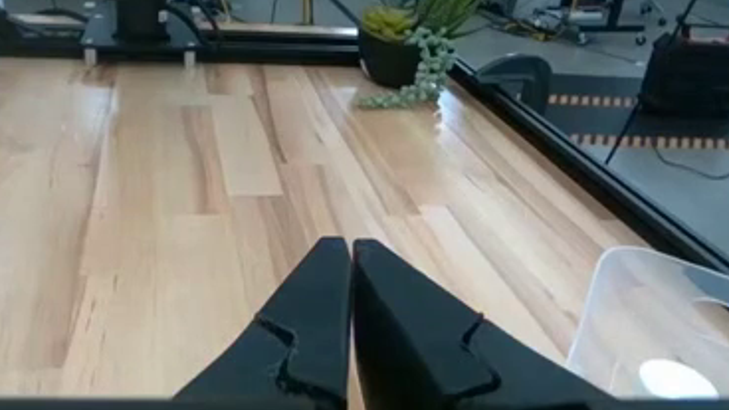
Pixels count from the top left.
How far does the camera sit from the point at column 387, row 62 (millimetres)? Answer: roughly 681 mm
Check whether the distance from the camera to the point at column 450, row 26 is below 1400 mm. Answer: yes
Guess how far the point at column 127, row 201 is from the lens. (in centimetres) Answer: roughly 42.7 cm
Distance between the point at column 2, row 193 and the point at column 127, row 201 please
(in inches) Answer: roughly 3.3 in
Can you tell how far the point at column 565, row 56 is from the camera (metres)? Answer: roughly 4.292 m
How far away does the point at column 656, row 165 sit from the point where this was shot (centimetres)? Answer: roughly 289.1 cm
